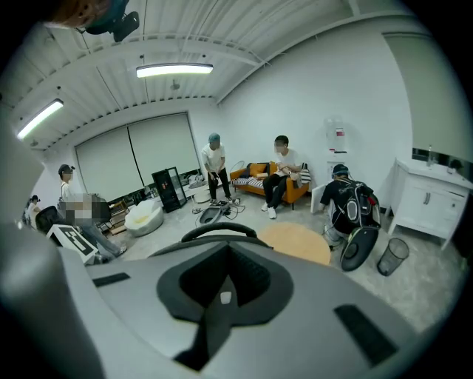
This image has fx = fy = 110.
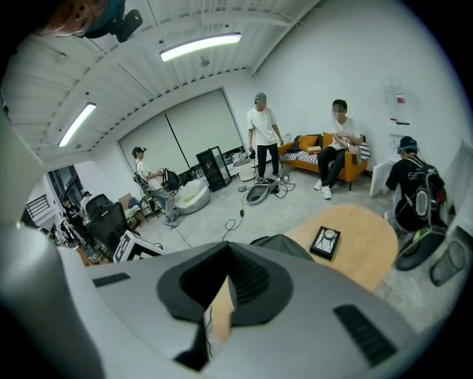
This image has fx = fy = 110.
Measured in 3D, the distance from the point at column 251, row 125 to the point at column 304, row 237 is 1.7 meters.
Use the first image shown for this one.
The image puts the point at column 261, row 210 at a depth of 1.7 meters.
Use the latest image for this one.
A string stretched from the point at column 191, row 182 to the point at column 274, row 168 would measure 1.8 meters.
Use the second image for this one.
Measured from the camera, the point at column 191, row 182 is 2.5 meters away.
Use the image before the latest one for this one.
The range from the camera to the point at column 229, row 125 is 2.8 meters.
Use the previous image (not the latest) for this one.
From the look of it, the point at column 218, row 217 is 1.8 meters from the camera.
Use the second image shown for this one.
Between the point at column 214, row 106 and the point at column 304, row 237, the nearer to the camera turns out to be the point at column 304, row 237.
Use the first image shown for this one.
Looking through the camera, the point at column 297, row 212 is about 1.5 meters away.
